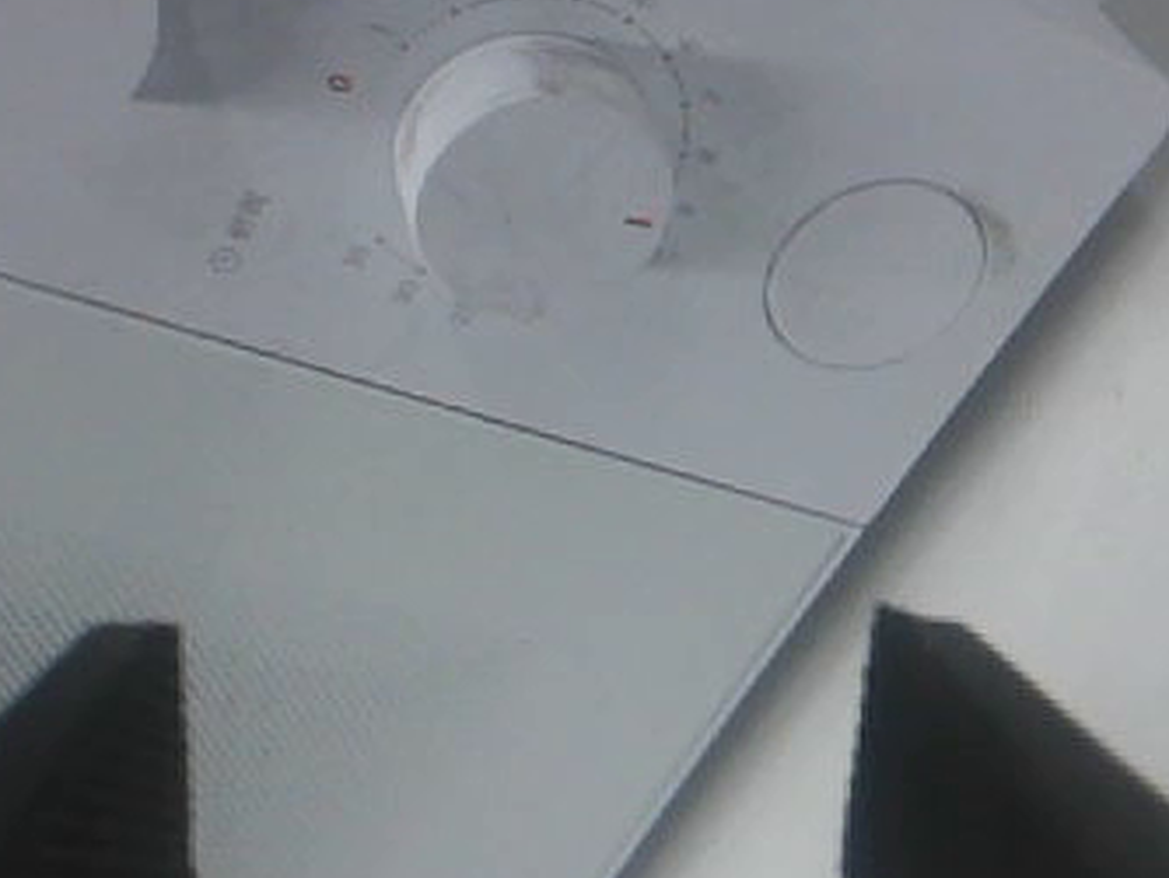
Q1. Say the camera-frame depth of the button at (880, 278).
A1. 0.272 meters

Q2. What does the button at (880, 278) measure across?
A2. 0.035 meters

